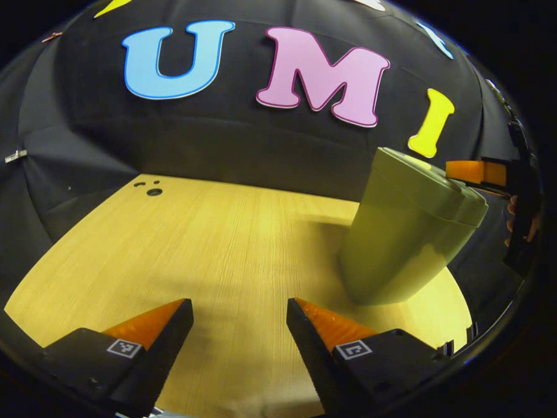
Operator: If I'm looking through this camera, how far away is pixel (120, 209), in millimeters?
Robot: 441 mm
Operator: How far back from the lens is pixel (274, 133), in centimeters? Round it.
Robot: 54 cm
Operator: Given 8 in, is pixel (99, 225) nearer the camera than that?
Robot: no
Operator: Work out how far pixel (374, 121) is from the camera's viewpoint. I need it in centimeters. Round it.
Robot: 50 cm
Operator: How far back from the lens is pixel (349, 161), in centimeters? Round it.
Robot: 60 cm
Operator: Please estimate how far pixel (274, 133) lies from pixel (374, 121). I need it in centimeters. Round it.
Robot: 31 cm
